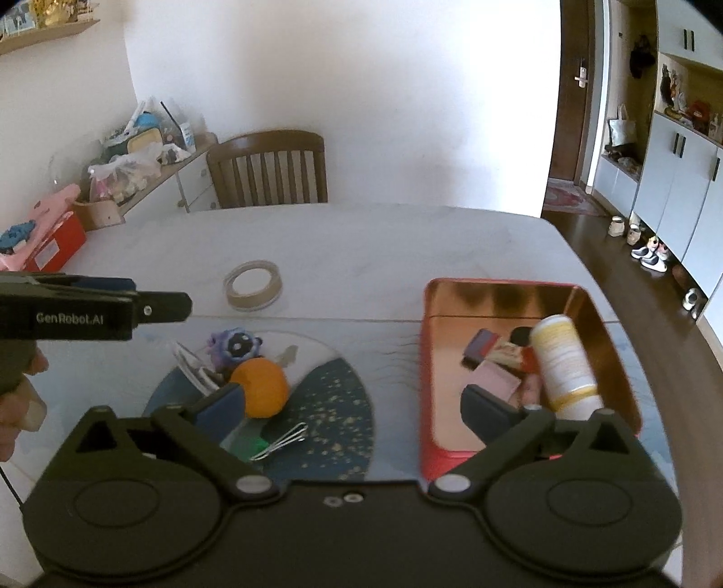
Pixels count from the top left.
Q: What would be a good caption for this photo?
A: An open gripper reaches over a household table with assorted small items and a red tray.
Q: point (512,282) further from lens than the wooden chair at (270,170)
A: No.
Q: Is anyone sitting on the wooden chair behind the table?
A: No, the chair is empty.
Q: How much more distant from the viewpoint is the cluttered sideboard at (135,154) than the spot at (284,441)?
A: Approximately 18.9 in.
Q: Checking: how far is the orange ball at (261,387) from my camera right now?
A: Approximately 10.3 in.
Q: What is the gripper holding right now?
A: Nothing, its jaws are open
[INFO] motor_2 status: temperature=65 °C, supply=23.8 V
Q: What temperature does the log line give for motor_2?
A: 65 °C
